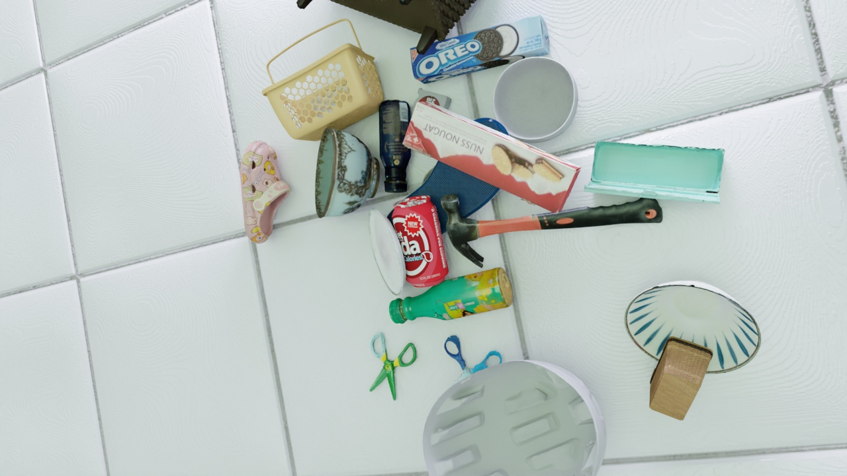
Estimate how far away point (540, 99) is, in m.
0.94
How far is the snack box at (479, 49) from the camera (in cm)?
101.0
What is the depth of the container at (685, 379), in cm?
87.5
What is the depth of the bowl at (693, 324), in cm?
87.3
